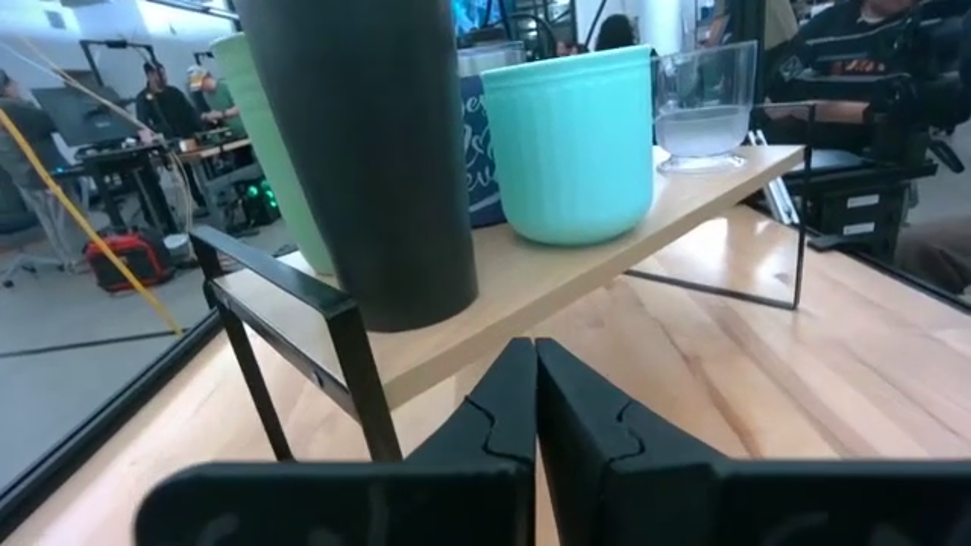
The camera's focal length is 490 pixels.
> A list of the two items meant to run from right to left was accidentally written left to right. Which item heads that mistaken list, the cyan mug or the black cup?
the black cup
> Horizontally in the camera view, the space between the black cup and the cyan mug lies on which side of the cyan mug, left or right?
left
